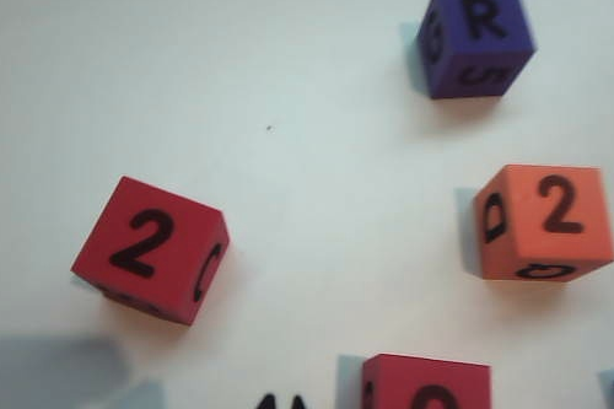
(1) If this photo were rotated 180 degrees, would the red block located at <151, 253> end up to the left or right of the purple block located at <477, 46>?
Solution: Right.
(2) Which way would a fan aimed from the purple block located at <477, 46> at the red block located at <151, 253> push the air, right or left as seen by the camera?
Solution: Left.
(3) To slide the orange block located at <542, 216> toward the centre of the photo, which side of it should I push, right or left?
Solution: Right.
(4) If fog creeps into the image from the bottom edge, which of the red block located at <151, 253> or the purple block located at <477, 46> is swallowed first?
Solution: The red block.
